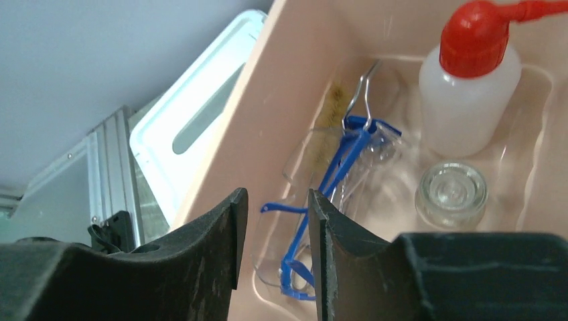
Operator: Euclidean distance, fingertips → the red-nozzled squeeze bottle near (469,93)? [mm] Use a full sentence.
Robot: The Euclidean distance from the gripper fingertips to the red-nozzled squeeze bottle near (469,93) is 135 mm.
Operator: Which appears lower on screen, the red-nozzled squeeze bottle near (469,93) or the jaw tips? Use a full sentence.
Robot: The jaw tips are lower in the photo.
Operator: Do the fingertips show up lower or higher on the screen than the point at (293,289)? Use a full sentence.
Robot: The fingertips are higher in the shot.
